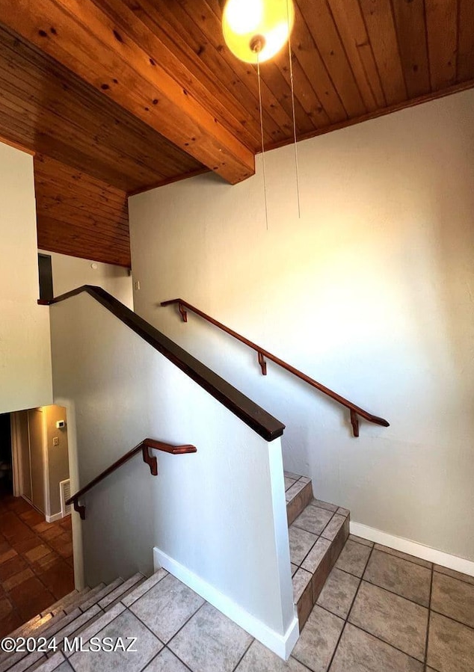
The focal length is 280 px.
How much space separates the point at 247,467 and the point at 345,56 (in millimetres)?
2199

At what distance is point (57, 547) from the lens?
11.7 ft

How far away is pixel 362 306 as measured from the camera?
1.97 metres

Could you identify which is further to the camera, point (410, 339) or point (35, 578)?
point (35, 578)

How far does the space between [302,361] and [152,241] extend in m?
2.05

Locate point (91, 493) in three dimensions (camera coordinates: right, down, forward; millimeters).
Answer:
(-1240, 1346, 2400)

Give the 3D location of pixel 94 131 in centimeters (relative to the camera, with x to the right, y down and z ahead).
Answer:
(-114, -163, 225)

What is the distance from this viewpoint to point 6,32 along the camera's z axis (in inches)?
58.2

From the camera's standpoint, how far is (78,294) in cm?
232

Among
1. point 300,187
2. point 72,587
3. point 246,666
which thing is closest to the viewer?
point 246,666

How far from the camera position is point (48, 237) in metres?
3.86

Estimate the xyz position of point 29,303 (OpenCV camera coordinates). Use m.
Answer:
(-1.79, -0.28, 2.43)

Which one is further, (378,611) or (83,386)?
(83,386)

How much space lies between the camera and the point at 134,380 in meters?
1.83

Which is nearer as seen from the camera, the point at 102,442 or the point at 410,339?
the point at 410,339

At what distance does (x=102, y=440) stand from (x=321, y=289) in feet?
6.74

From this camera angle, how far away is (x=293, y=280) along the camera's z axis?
221cm

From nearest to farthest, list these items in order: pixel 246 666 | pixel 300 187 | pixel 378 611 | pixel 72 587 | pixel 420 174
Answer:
pixel 246 666
pixel 378 611
pixel 420 174
pixel 300 187
pixel 72 587

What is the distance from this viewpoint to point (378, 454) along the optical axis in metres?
1.93

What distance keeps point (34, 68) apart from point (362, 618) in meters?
3.54

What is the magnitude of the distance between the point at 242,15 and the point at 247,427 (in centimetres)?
163

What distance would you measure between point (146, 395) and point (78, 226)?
10.1 feet

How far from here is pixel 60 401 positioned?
8.28ft
